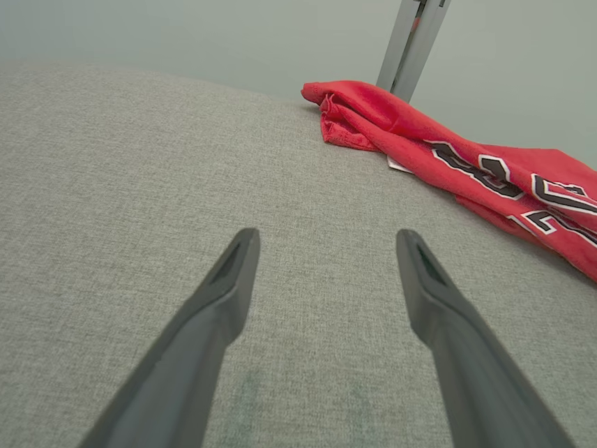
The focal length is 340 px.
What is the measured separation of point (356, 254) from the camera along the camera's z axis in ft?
0.681

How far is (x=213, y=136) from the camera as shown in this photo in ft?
0.919

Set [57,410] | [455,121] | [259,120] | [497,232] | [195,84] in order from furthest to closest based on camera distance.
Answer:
[455,121], [195,84], [259,120], [497,232], [57,410]

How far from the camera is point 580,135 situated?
699 mm

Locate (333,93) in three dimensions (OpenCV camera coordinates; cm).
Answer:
(3.6, -13.0, 33.5)

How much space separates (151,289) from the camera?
171 millimetres

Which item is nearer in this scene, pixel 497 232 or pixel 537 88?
pixel 497 232

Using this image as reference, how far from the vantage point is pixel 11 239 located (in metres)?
0.179

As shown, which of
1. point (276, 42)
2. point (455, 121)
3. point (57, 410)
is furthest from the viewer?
point (455, 121)

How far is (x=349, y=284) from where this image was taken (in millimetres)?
191

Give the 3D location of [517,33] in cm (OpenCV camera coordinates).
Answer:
(39.5, -34.4, 57.7)

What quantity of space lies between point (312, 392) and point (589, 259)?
20.4 cm

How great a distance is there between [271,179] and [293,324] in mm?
115

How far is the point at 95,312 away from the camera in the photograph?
15.8 cm

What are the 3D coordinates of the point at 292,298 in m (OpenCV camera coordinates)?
(-0.003, 0.039, 0.179)

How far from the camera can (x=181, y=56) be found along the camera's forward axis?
0.626m

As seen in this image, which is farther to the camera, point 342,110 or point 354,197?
point 342,110

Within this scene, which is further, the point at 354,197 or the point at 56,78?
the point at 56,78

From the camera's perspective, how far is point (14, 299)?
157 mm

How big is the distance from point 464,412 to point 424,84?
27.37 inches

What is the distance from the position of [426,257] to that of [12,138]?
28.6 centimetres

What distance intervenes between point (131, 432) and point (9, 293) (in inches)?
5.83

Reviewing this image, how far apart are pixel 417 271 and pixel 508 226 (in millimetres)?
200
